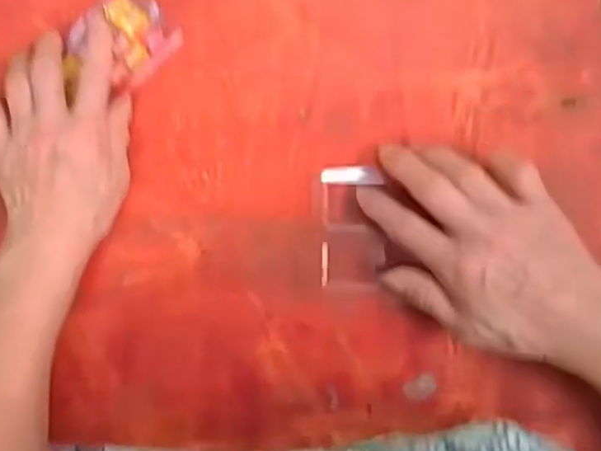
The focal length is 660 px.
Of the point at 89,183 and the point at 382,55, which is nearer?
the point at 89,183

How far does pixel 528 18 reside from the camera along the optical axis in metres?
0.440

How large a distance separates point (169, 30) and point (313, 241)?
172mm

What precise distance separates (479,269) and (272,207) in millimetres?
134

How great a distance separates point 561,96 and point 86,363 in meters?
0.352

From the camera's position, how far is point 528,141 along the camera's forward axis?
440 millimetres

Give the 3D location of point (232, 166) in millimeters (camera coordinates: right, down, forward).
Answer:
(-46, -40, 443)

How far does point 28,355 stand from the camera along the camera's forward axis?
1.263ft

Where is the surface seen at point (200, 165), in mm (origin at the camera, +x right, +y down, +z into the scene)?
(-68, -41, 442)

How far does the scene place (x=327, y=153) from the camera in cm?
44.2

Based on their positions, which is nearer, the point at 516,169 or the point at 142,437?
the point at 516,169

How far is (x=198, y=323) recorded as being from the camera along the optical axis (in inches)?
17.27

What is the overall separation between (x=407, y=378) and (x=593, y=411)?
4.35 inches

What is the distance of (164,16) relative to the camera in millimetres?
437

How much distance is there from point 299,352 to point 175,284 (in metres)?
0.093

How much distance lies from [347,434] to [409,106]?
216 mm

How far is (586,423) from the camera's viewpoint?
0.432 metres

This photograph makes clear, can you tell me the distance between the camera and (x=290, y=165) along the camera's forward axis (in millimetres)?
443

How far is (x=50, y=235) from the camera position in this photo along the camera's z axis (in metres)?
0.396

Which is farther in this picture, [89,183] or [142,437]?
[142,437]

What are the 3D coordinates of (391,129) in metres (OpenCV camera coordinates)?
(0.058, -0.063, 0.441)
